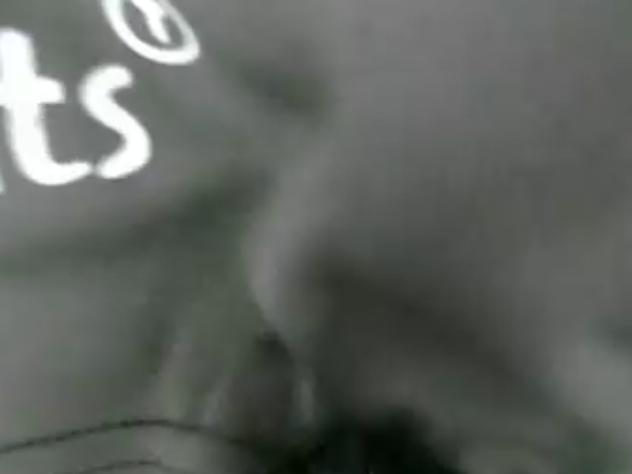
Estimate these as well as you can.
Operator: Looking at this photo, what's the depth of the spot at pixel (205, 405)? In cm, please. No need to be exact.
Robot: 13 centimetres.
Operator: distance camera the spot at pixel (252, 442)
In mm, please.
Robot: 128 millimetres.
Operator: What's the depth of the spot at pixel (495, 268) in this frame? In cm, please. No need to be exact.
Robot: 11 centimetres.
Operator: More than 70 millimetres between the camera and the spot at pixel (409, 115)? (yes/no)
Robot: Yes.
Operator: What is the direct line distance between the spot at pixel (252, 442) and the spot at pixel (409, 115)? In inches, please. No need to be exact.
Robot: 2 inches.
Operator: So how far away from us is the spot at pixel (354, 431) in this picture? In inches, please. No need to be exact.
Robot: 5 inches.
